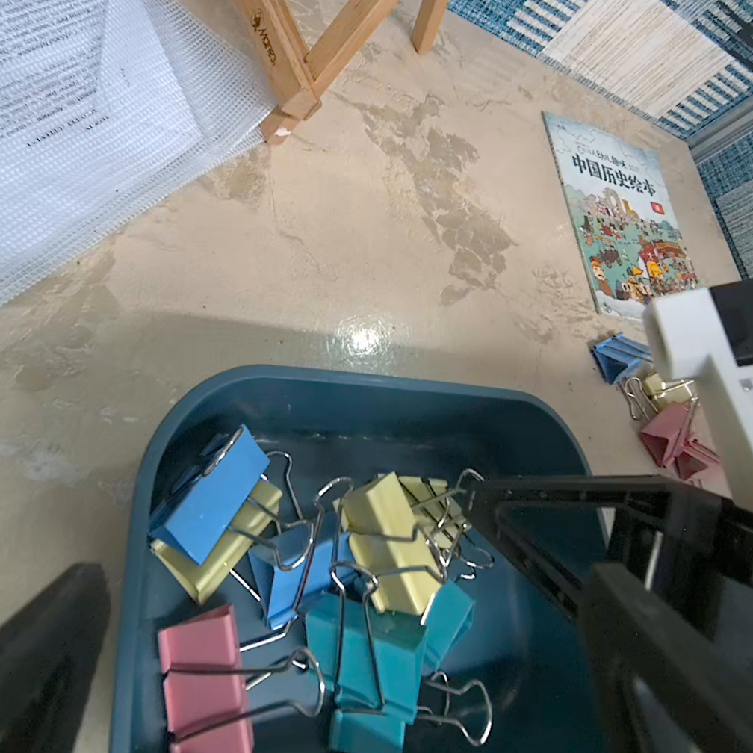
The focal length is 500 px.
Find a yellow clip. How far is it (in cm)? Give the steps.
Position in the image: (376, 508)
Edge pixels: (358, 562), (424, 536)
Span in pixels = √((424 − 358)² + (562 − 536)²) = 71 px
Actual span ≈ 3.3 cm
Distance from the camera = focal length × actual span ÷ span in pixels = 500 × 3.3 ÷ 71 = 23.2 cm
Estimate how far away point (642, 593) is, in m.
0.08
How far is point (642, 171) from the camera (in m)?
0.64
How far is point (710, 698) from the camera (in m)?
0.07
